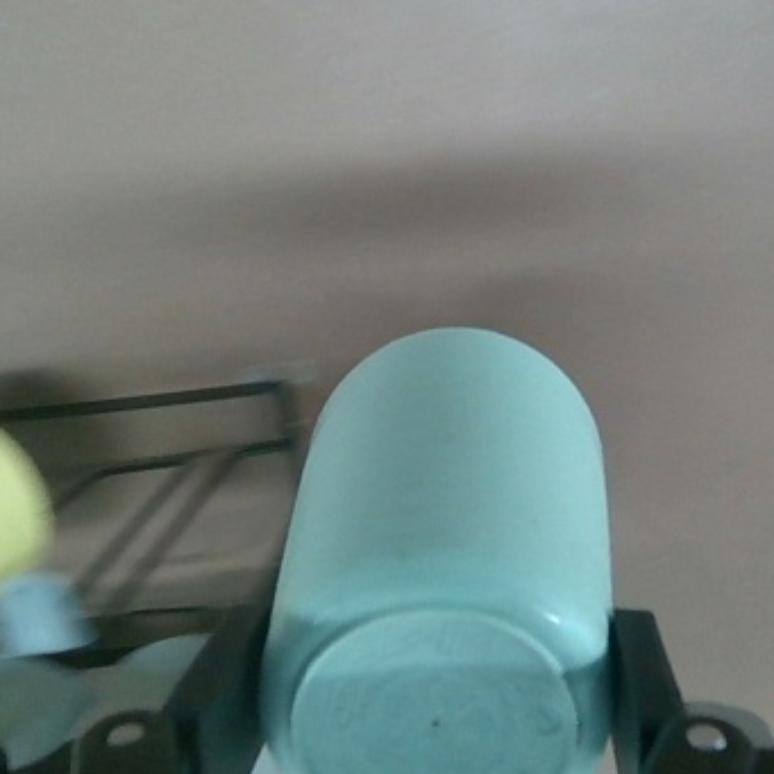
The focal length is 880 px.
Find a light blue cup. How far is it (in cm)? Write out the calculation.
Location: (436, 691)
Edge pixels: (278, 592), (609, 592)
Apparent size = 609 − 278 = 331 px
Actual size ≈ 5.4 cm
Distance = focal length × actual size / apparent size = 880 × 5.4 / 331 = 14.4 cm
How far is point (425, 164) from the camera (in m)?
0.358
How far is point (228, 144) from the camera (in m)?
0.355
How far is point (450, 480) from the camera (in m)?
0.152
